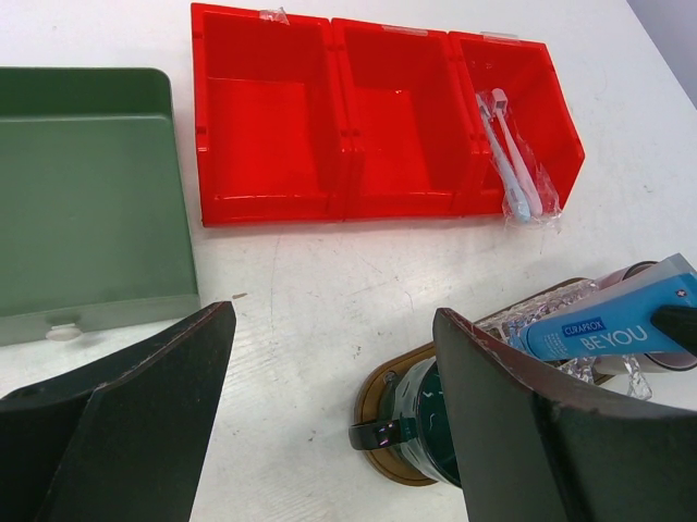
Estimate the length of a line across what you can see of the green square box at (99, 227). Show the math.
Actual size ≈ 20.4 cm
Edge pixels: (99, 69), (99, 328)
Size in pixels = 328 − 69 = 259 px
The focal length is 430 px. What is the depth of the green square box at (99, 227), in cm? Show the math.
Distance = focal length × actual size / size in pixels = 430 × 20.4 / 259 = 33.9 cm
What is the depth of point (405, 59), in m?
0.430
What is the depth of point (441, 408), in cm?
26.7
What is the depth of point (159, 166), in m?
0.379
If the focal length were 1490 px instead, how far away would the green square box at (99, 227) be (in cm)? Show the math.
Distance = focal length × actual size / size in pixels = 1490 × 20.4 / 259 = 117.4 cm
